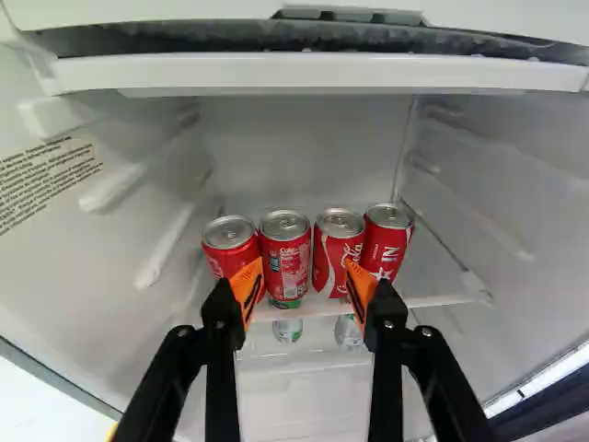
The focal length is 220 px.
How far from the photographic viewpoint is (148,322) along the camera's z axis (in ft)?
0.681

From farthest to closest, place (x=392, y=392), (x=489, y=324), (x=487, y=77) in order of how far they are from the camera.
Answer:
(x=489, y=324) → (x=487, y=77) → (x=392, y=392)

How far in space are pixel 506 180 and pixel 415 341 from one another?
0.805ft

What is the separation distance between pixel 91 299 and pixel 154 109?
0.634ft

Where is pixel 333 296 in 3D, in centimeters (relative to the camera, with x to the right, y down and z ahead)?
(3.7, 8.3, 27.1)

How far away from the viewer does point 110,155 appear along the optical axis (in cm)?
17.1

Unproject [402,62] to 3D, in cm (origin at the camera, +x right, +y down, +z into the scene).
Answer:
(5.8, -9.8, 12.7)

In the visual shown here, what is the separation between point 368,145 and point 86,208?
1.347 ft

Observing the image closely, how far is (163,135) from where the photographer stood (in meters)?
0.245

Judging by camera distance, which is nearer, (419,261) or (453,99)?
(453,99)

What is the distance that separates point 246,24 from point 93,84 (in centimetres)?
9.3

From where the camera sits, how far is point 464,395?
0.287ft

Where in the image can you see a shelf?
(433, 299)

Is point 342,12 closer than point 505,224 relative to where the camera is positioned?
Yes

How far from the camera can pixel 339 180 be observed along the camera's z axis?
0.454m

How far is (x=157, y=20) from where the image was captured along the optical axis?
0.103 metres

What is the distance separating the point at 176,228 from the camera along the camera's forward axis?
0.262m

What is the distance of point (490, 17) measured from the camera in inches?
4.46
